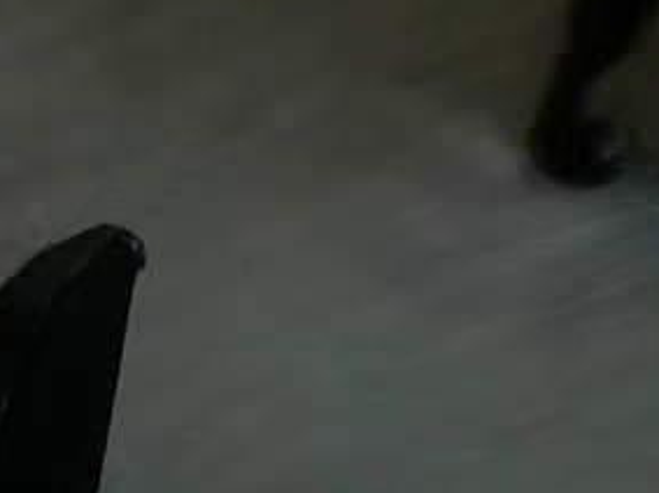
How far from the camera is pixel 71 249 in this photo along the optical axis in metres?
0.102

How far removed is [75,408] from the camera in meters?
0.091

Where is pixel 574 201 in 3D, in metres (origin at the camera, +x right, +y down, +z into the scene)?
(0.156, -0.030, 0.602)

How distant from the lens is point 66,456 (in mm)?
89

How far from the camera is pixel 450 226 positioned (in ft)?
2.021

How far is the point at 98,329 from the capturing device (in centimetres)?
9.8

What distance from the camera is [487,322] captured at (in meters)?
0.633

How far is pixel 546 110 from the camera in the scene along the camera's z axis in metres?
0.580

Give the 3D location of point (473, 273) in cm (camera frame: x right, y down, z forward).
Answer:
(9.4, 1.7, 62.3)

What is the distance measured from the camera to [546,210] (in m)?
0.604

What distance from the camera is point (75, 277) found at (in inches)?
3.64

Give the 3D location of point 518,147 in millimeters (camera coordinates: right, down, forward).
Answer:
(118, -63, 591)
